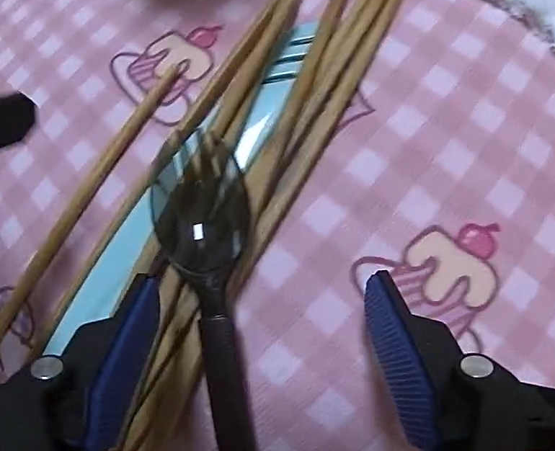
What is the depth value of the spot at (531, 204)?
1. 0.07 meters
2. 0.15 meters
2

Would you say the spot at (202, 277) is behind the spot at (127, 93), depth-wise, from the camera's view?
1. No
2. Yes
1

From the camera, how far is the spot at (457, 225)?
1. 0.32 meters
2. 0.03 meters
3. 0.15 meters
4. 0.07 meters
3

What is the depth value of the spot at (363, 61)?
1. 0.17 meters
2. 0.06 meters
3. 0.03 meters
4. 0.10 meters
1

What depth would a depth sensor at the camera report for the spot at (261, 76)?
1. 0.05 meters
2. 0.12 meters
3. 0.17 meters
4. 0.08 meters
3

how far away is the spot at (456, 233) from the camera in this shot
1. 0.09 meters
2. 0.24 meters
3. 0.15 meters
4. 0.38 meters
3

